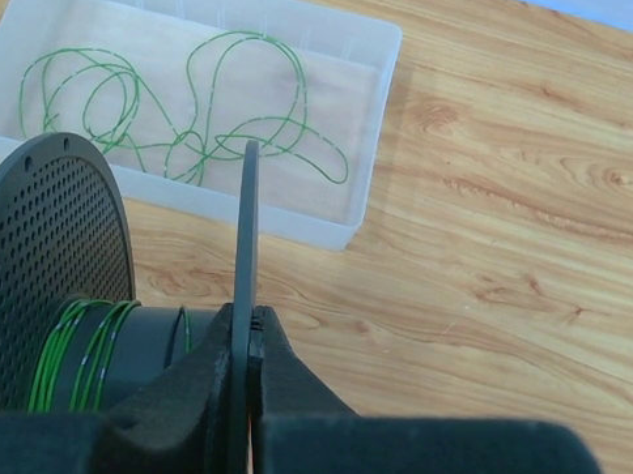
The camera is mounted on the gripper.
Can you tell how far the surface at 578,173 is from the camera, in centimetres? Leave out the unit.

48.7

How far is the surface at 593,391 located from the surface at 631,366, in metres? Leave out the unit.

0.038

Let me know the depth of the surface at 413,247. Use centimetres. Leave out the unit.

44.6

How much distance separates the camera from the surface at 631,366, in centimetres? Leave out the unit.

44.1

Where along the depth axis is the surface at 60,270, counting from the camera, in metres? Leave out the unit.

0.169

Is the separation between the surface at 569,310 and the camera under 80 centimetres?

yep

